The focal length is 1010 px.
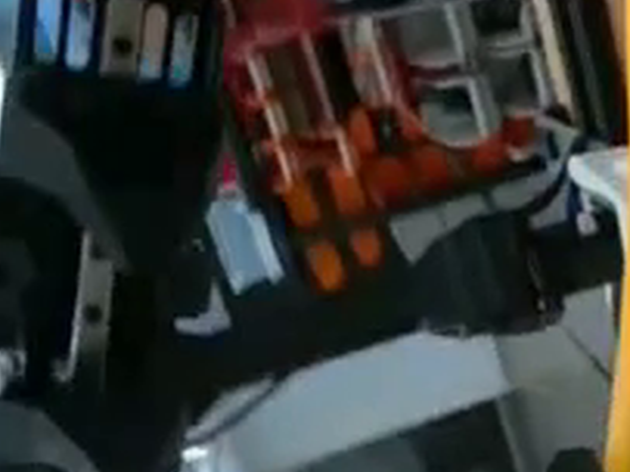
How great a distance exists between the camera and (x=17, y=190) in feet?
1.051

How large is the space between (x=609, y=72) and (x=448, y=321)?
206 millimetres

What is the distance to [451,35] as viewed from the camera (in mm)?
2253

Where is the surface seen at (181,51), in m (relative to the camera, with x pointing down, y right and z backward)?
(-0.054, -0.037, -0.320)

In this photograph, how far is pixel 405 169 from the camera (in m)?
2.639

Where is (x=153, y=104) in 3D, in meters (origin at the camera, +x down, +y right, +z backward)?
(-0.037, -0.043, -0.307)

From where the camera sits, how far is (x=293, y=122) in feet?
7.632

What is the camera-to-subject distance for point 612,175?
52.2 cm

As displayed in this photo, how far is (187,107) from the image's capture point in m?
0.309

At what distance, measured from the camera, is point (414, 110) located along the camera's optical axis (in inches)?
92.79

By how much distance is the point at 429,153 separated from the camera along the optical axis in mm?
2623

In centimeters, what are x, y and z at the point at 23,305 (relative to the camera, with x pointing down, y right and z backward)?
(2.2, -8.5, -32.7)

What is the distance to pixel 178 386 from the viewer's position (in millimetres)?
337
